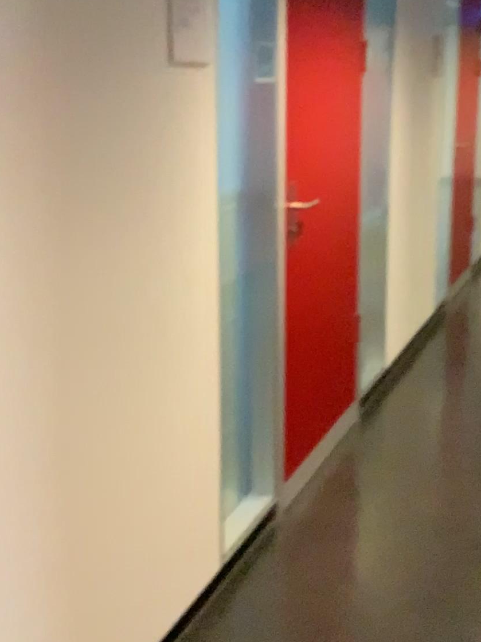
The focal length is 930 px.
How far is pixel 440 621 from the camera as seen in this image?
8.39 ft

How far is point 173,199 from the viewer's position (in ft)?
7.24

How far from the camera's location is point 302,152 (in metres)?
3.04

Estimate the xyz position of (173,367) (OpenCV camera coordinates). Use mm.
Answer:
(-165, 115, 2322)

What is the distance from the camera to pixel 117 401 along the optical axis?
2.02m

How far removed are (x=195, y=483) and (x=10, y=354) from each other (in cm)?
92

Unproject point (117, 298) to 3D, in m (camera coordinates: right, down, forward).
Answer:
(-0.26, -0.05, 1.98)

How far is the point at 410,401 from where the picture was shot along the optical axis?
441 centimetres

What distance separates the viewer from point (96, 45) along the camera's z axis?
1.82 metres

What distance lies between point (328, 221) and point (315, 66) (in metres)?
0.52

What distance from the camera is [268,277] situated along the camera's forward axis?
3.08m

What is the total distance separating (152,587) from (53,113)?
1201 mm

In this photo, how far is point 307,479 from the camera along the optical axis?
3.43m

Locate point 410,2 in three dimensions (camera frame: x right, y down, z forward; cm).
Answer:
(70, -131, 370)

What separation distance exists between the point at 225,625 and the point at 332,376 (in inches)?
41.5

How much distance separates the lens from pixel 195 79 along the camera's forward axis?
2.23 metres
